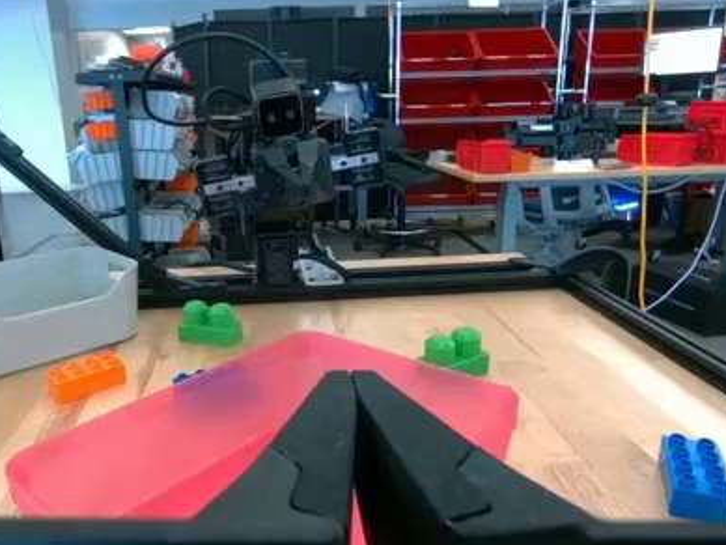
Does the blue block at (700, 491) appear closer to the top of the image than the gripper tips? No.
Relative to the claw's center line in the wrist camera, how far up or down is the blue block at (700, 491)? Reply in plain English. About 6.9 inches down.
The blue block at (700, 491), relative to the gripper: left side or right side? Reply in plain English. right
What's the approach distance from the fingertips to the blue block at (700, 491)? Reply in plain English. It's 7.5 inches.
